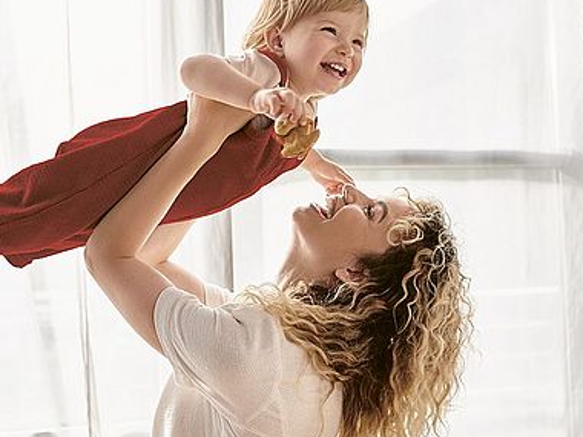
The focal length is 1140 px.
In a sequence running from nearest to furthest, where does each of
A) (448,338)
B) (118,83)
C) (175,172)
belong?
(175,172) → (448,338) → (118,83)

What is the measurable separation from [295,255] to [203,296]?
0.58 ft

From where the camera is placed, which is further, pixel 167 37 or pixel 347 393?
pixel 167 37

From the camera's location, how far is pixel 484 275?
2.34m

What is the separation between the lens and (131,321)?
142cm

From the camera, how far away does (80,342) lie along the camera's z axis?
1983 mm

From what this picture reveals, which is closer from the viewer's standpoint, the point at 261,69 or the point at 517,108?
the point at 261,69

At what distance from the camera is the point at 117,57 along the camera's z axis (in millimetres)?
2023

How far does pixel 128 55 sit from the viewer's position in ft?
6.66

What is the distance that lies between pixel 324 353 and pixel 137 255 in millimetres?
291

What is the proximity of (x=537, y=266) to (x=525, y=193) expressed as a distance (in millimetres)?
150

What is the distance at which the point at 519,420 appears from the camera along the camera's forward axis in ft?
7.64

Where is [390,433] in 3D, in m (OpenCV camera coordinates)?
(0.14, 0.30, 1.61)

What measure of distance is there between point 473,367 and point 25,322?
915mm

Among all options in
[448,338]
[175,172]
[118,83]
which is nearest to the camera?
[175,172]

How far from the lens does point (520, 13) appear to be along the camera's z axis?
91.1 inches

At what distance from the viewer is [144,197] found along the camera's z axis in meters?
1.37

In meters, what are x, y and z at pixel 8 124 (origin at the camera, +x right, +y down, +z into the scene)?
(-0.49, -0.16, 1.95)

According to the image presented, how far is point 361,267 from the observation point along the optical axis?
1.57 metres

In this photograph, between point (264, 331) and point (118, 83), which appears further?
point (118, 83)

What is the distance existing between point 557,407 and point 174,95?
1.02 m

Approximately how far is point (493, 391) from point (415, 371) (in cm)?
80

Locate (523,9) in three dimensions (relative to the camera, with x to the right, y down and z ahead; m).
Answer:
(0.47, -0.42, 2.31)
